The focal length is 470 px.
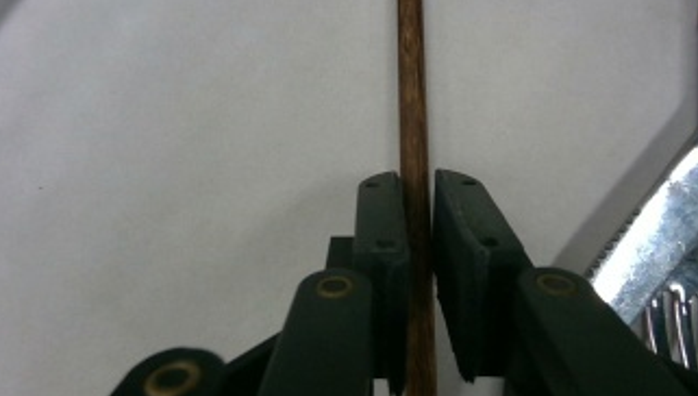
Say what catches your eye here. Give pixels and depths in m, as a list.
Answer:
- silver knife [679, 212]: 0.102 m
- dark brown chopstick [414, 114]: 0.110 m

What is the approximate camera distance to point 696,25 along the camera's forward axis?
11.1 cm

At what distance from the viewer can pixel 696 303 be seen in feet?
0.344

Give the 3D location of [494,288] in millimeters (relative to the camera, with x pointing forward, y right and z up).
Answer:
(72, 23, -14)

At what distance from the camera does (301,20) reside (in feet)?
0.378

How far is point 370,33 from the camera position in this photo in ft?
0.375

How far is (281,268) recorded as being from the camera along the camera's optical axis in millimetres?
112

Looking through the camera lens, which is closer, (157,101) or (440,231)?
(440,231)

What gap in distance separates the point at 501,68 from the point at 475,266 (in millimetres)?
61

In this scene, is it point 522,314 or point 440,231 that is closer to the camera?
point 522,314

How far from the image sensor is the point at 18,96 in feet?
0.383

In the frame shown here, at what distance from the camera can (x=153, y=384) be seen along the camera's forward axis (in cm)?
5.6

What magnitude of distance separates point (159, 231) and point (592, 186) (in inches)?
4.06

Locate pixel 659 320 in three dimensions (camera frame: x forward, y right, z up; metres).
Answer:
(0.105, 0.072, -0.028)

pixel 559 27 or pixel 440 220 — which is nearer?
pixel 440 220

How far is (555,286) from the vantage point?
0.067 meters

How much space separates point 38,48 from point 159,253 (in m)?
0.059

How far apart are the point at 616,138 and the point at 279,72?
0.274 ft
